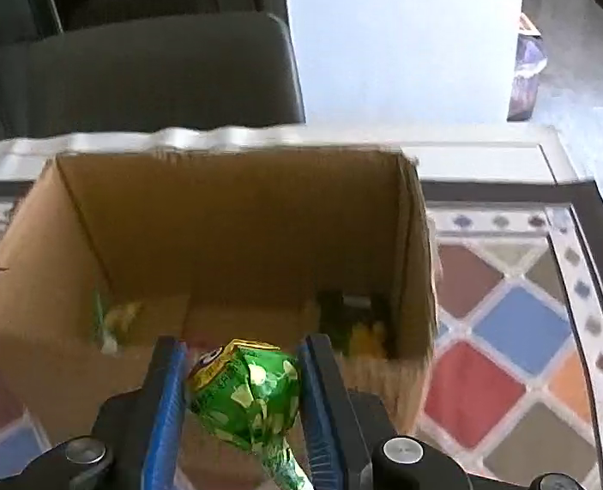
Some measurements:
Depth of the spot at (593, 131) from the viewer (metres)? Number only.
1.755
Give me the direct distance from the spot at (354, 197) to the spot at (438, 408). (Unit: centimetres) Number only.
15.5
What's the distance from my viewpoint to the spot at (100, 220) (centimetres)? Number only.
35.6
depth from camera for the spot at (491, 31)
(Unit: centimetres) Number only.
121.1
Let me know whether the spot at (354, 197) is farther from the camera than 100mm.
yes
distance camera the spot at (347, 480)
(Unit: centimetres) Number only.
7.7
